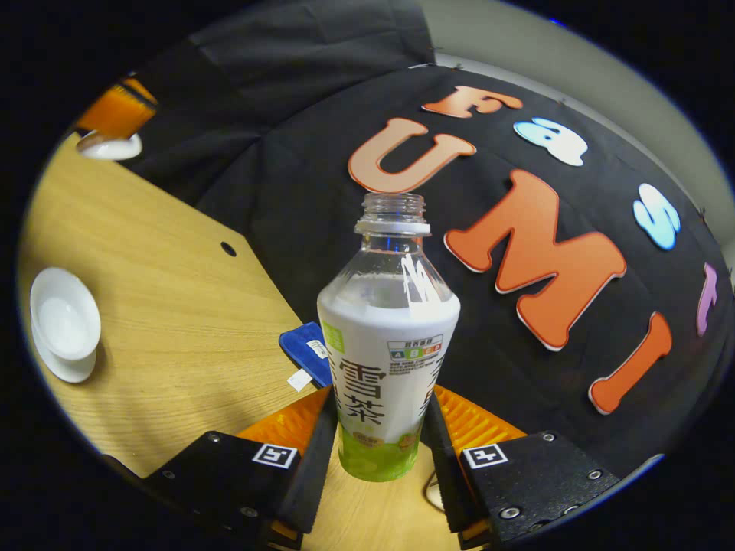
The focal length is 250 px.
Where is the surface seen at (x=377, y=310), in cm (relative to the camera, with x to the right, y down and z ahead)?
(0.3, 1.3, 8.2)

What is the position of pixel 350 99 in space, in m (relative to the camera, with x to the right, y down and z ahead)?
(-0.082, -0.817, 0.760)

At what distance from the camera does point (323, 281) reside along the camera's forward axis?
62.0 cm

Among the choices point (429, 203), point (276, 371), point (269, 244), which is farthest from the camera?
point (269, 244)

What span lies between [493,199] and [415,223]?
530mm

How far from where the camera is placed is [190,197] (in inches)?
28.66

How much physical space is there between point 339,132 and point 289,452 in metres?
0.920

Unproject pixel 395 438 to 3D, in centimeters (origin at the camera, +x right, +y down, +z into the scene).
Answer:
(1.3, 9.5, 10.1)

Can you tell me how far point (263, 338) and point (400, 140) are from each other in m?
0.703

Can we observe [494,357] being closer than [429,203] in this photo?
Yes

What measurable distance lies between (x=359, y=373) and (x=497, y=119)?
0.912 m

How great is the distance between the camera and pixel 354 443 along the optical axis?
10.9cm

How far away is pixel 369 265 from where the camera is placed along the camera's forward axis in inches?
3.65

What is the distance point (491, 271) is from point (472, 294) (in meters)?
0.069

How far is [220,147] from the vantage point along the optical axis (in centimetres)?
66.4

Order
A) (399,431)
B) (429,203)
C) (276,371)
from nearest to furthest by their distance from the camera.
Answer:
(399,431), (276,371), (429,203)

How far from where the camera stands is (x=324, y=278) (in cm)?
62.1

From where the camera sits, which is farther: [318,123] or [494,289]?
[318,123]

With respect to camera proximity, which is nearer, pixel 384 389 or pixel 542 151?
pixel 384 389

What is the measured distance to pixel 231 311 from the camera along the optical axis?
0.406 m

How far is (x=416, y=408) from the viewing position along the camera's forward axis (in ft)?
0.323

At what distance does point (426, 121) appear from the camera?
643mm

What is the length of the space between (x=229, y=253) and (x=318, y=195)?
316 millimetres
